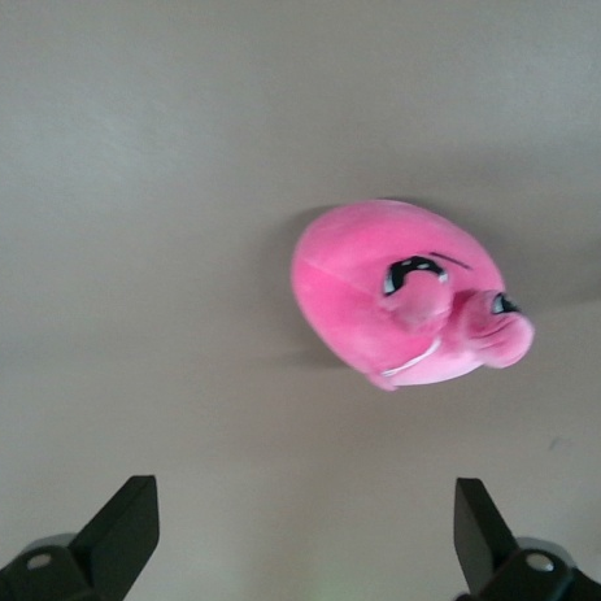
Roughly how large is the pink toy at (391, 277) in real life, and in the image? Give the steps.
Physical size ~ 16.2 cm
Edges: (348, 205), (452, 376)
Apparent size = sqrt((452 - 348)**2 + (376 - 205)**2) = 200 px
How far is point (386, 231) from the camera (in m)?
0.38
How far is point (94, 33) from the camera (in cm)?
42.2
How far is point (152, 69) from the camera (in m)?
0.43
